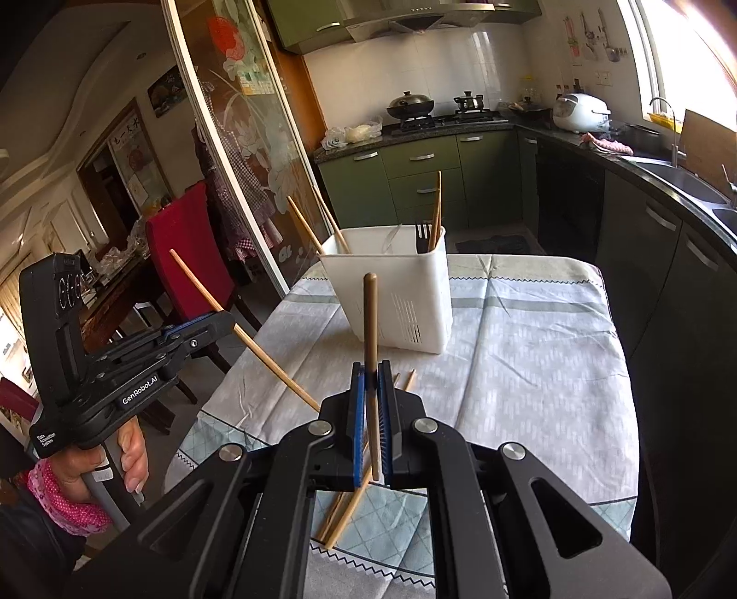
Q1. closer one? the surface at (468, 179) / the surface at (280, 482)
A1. Should be the surface at (280, 482).

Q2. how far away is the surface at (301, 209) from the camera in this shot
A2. That's 1.4 m.

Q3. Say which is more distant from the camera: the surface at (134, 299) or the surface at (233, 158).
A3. the surface at (134, 299)

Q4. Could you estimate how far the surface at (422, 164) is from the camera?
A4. Roughly 1.6 m from the viewpoint.

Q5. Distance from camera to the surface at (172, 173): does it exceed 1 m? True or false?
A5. True

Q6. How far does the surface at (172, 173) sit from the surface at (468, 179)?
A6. Looks like 2.8 m.

